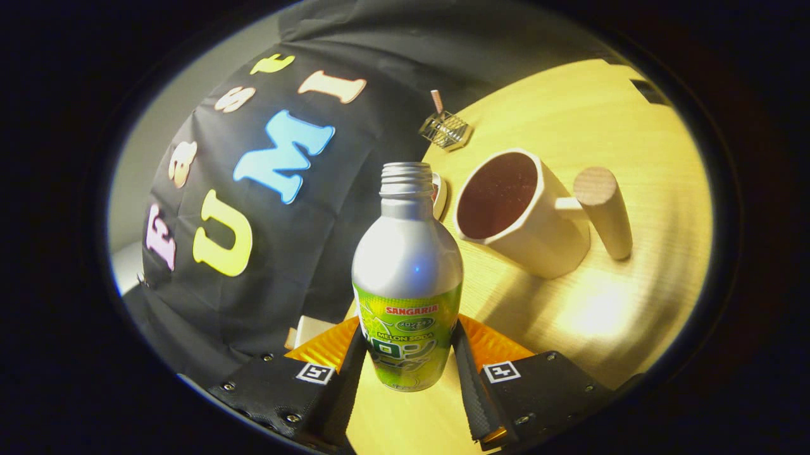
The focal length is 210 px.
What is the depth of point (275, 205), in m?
0.62
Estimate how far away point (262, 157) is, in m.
0.58
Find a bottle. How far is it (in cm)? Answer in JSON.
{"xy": [407, 278], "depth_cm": 8.9}
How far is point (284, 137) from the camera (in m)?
0.60
